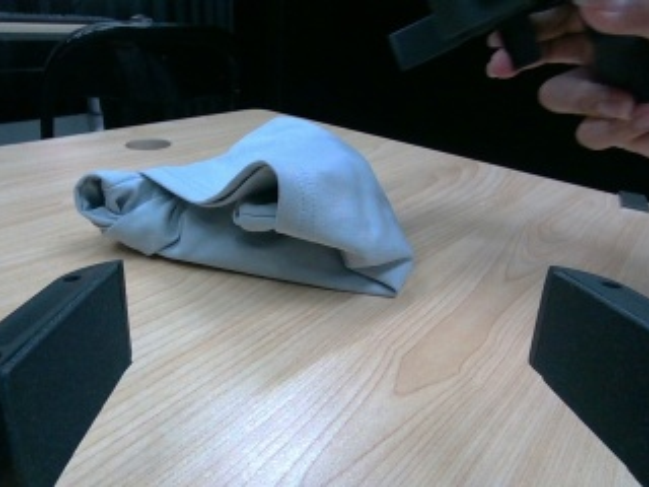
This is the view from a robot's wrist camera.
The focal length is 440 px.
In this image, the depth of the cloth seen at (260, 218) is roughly 8.5in.
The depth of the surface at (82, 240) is 10.4in.
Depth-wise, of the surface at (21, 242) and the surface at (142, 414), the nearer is the surface at (142, 414).
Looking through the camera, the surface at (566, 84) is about 10.1in away.
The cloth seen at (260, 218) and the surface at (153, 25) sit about 29.0in from each other.
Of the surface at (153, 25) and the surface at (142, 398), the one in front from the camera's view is the surface at (142, 398).
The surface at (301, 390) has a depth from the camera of 6.8in.
